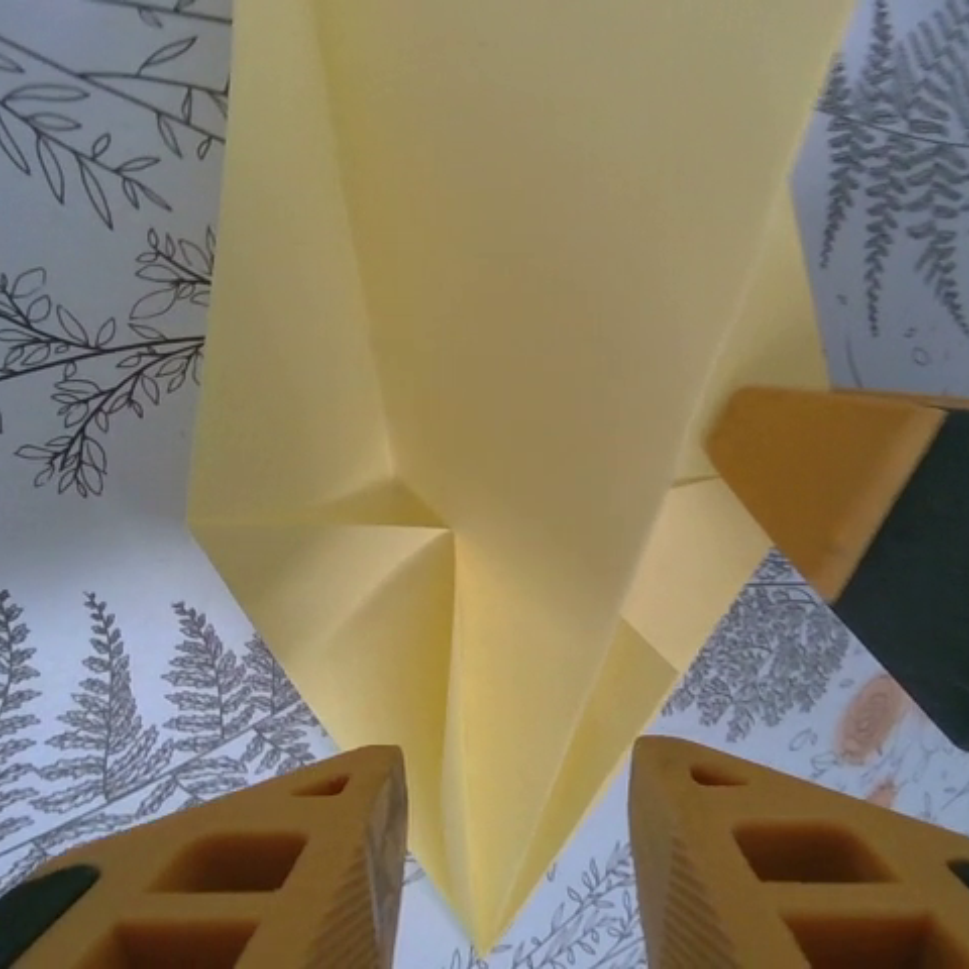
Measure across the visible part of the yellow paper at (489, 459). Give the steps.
Actual span: about 9.2 cm
Edges: (199, 436), (712, 478)
Span in pixels = sqrt((712 - 199)^2 + (478 - 436)^2) = 515 px
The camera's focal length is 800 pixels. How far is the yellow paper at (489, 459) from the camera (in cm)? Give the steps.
Distance = focal length * actual span / span in pixels = 800 * 9.2 / 515 = 14.3 cm
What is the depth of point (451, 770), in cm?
15.1
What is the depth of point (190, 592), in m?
0.127
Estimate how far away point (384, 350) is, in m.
0.128
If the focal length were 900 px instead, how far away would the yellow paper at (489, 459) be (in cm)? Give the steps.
Distance = focal length * actual span / span in pixels = 900 * 9.2 / 515 = 16.1 cm
